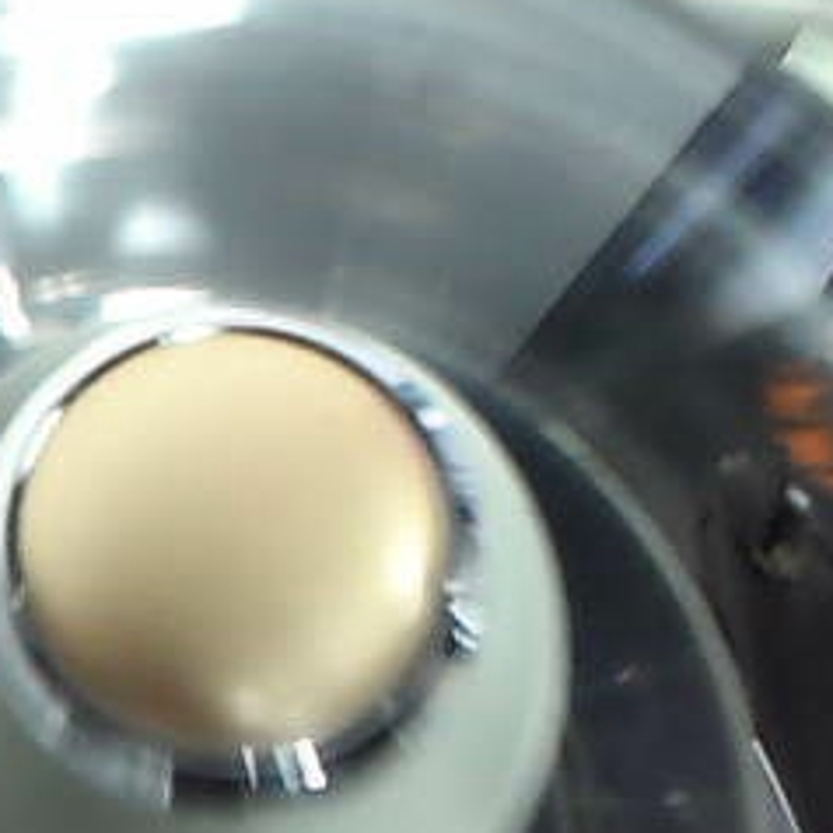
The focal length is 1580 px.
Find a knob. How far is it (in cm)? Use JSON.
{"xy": [232, 551], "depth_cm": 14.1}
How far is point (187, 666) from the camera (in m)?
0.136
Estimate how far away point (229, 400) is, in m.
0.148
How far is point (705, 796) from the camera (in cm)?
27.3
